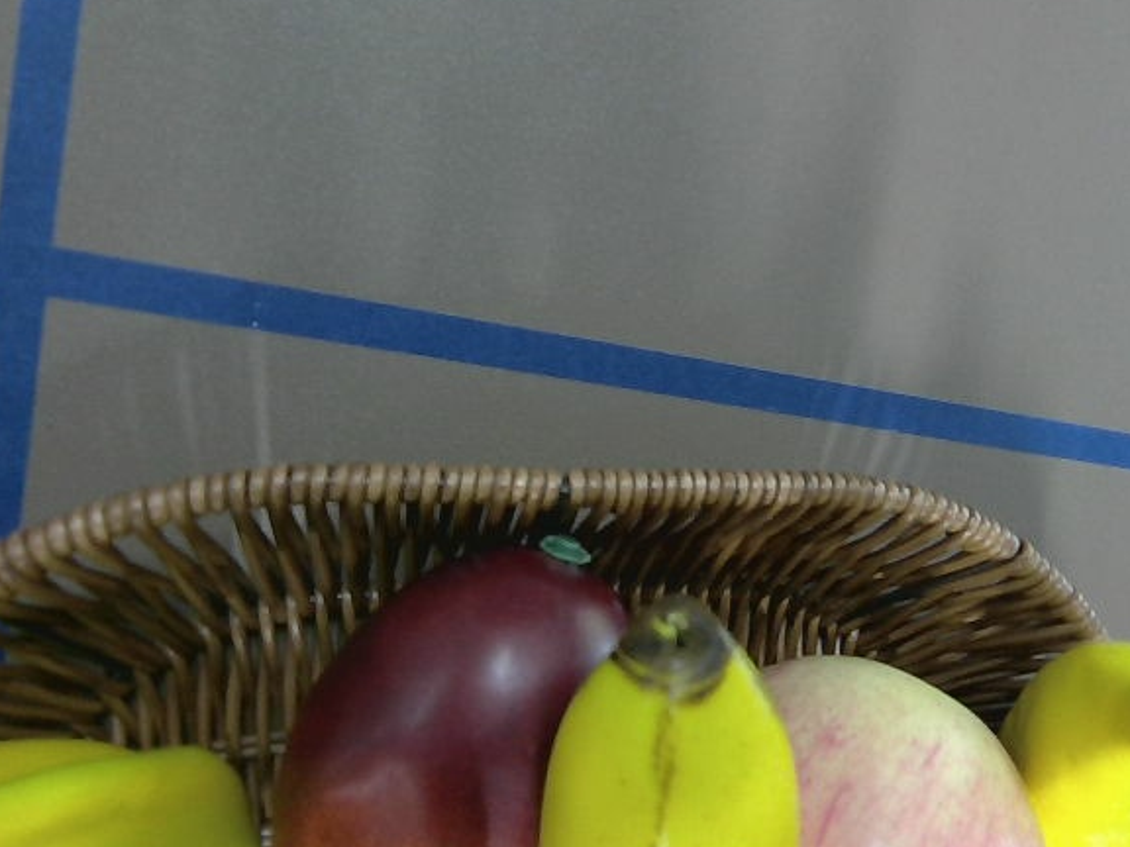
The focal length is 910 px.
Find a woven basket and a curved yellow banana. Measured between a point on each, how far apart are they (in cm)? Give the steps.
Woven basket: pixel (177, 612), depth ≈ 18.0 cm
Curved yellow banana: pixel (673, 777), depth ≈ 12.3 cm
Difference across the image ≈ 9.5 cm
Depth difference = 18.0 - 12.3 = 5.7 cm
Total distance = √(difference across the image² + depth difference²) = √(9.5² + 5.7²) = 11.1 cm
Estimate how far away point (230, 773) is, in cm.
17.1
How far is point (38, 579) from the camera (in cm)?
15.1
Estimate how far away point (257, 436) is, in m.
0.193
